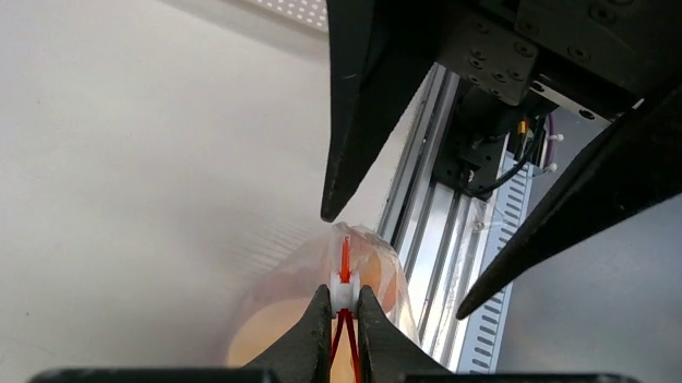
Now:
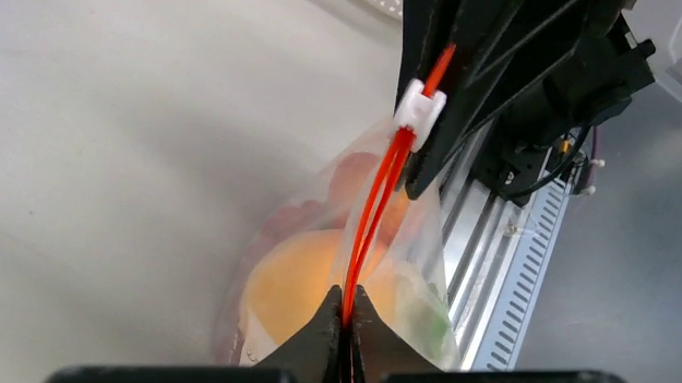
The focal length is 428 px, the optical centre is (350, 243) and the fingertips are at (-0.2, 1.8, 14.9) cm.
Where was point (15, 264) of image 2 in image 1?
[24, 366]
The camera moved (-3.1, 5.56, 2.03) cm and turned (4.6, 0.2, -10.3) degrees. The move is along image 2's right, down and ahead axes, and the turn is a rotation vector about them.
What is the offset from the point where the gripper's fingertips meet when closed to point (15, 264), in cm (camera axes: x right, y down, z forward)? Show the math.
Match in image 1: (24, 366)
Lens distortion: small
Corrected for the turn = (24, 366) rotated by (-4.6, -0.2, 10.3) degrees = (-6, 342)
Shift in y = 342 - 264 = 78 px
Pixels from centre = 342 - 243 = 99 px
Depth = (focal length · move down - pixels from centre · move ahead) / shift = (428 · 5.56 - 99 · 2.03) / 78 = (2379.68 - 200.97) / 78 = 2178.71 / 78 = 27.9 cm
Right of the camera ≈ -22.2 cm
Down from the camera ≈ 1.4 cm
From the fingertips = (right, down, depth) - fingertips = (-22.2, 1.4, 27.9) - (-0.2, 1.8, 14.9) = (-22.0, -0.4, 13.0) cm
Between the fingers? no
